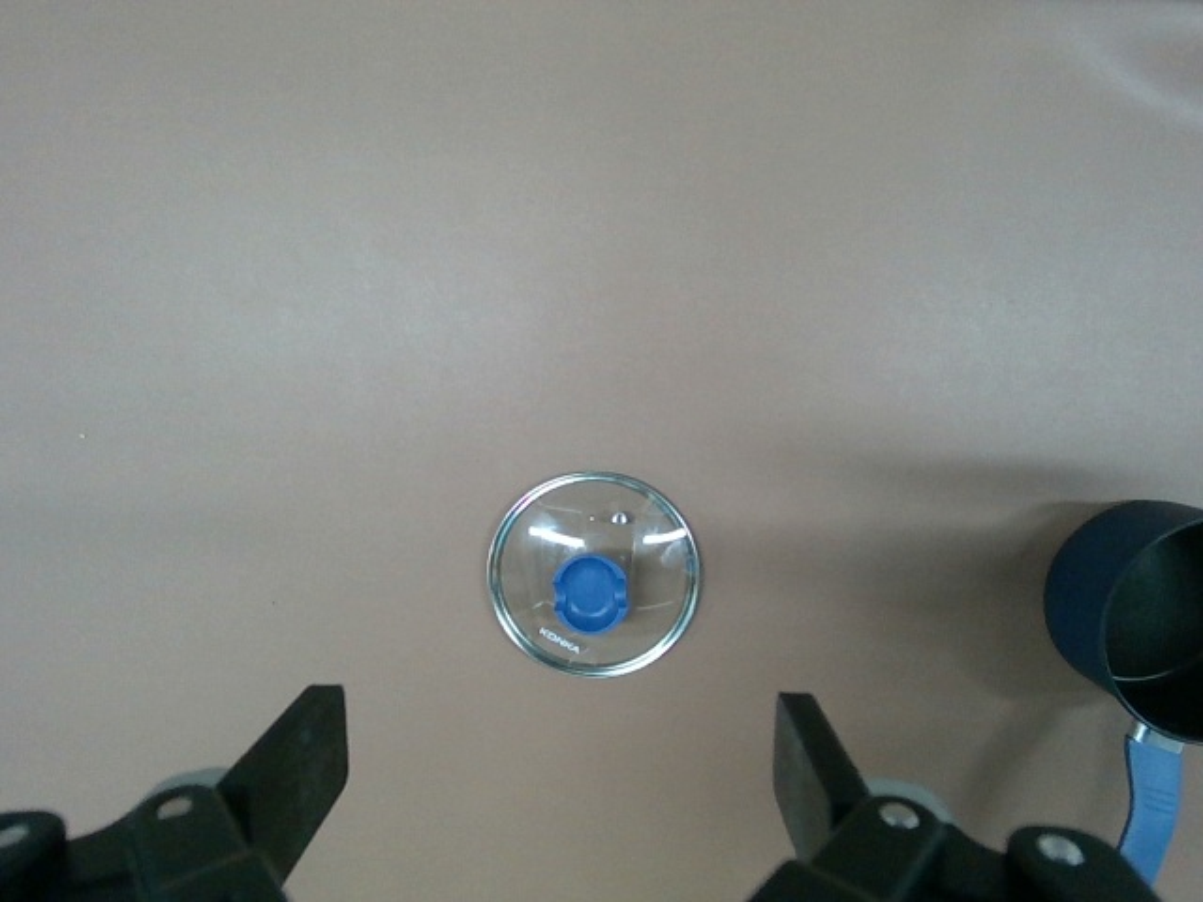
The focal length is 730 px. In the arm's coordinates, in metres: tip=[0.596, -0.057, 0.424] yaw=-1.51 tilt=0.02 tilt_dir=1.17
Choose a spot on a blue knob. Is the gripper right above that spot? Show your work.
Blue knob: at (591, 583)
Going straight down, the gripper lands at: (605, 494)
Offset right in the image: about -0.010 m
Offset up in the image: about -0.058 m
Image right, in the arm's axes = (cos(yaw), sin(yaw)) = (cos(-1.51), sin(-1.51)) = (0.061, -0.998)
Image up, in the arm's axes = (-sin(yaw), cos(yaw)) = (0.998, 0.061)
Move = offset right * image right + offset up * image up = -0.010 * (0.061, -0.998) + (-0.058) * (0.998, 0.061) = (-0.058, 0.006) m
Target = tip + move = (0.596, -0.057) + (-0.058, 0.006) = (0.538, -0.051) m
Distance to move = sqrt((-0.058)^2 + 0.006^2) = 0.058 m
Lined up (within 0.02 m)? 0.058 >= 0.02, so no
